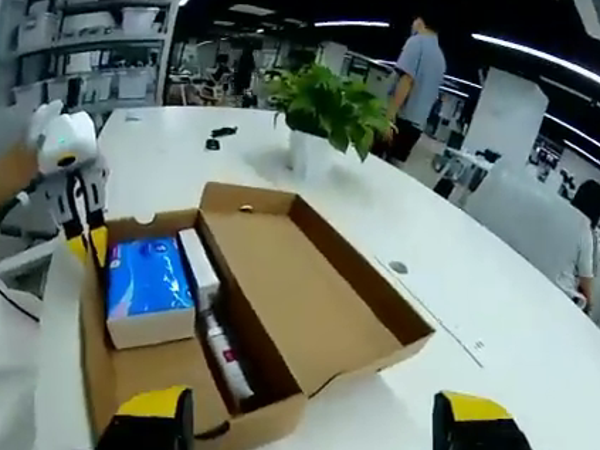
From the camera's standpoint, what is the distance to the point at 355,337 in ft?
0.920

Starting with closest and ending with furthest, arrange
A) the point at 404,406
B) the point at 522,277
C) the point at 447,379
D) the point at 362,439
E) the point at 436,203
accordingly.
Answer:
the point at 362,439 → the point at 404,406 → the point at 447,379 → the point at 522,277 → the point at 436,203

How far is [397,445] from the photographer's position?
9.45 inches

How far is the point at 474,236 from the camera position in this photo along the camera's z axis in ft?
2.709

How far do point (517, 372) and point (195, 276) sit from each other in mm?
513

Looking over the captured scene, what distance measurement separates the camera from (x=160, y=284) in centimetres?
30.2

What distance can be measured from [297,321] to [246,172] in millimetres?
598

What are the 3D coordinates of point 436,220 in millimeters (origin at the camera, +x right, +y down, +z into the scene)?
(409, -21, 839)

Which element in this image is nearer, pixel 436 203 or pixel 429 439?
pixel 429 439

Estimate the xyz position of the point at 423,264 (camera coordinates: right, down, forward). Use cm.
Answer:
(25.9, 7.9, 58.7)

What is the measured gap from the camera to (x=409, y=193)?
99.6 centimetres

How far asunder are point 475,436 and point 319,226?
376mm

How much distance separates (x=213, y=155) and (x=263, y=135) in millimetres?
399

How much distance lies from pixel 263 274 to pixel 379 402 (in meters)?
0.198

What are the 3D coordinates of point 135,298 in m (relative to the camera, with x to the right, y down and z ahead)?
(-0.173, 0.073, 0.272)

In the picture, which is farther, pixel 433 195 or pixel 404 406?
pixel 433 195

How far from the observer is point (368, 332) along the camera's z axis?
11.57 inches

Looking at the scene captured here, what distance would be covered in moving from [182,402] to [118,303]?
0.233 metres

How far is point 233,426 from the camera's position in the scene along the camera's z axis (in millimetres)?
161

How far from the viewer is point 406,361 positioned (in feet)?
1.149

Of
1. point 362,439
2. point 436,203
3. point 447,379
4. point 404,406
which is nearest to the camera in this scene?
point 362,439

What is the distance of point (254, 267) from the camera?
322 mm
